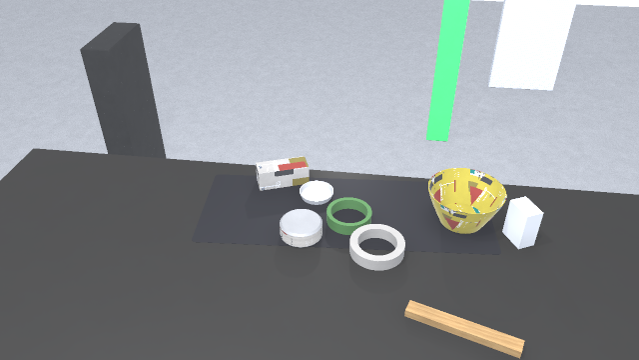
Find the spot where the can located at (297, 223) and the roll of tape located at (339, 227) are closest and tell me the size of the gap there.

about 18 mm

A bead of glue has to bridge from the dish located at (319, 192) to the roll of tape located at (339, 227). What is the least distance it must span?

about 24 mm

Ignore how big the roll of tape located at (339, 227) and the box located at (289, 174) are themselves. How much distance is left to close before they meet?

about 107 mm

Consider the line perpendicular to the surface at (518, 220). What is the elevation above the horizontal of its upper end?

about 0 degrees

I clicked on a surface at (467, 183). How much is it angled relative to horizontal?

about 67 degrees

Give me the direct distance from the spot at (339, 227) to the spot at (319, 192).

about 140 mm

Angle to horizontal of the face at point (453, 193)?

about 65 degrees

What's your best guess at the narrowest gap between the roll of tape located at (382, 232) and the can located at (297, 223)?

about 60 mm

